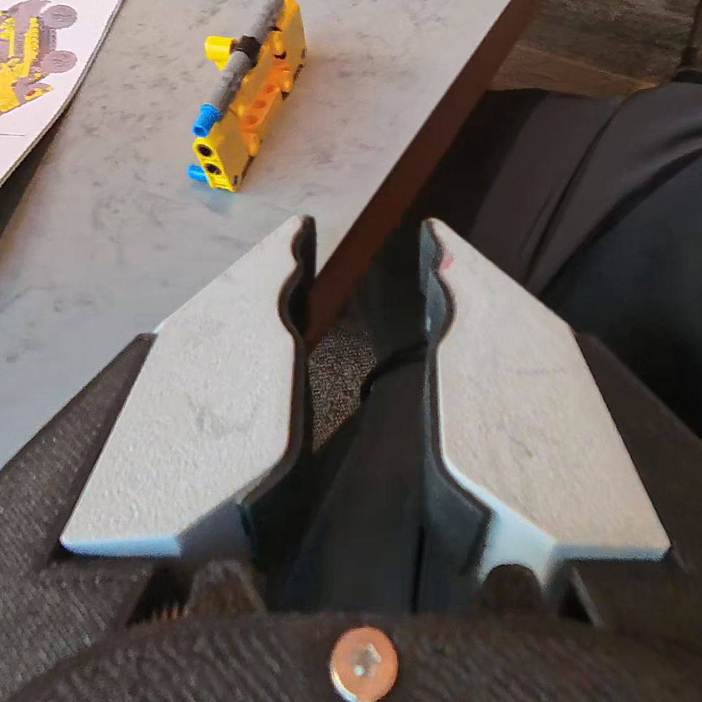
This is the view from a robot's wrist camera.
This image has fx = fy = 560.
Find the distance between point (599, 232) and the camera. Answer: About 229 mm.
So is point (178, 544) further from the camera than 200 mm, would you say? Answer: No.
Estimate how far from the lens point (72, 50) is. Answer: About 214 mm.
Is distance camera to point (132, 290) smaller than 270 mm? Answer: Yes.
Point (54, 246) — depth? Answer: About 175 mm.
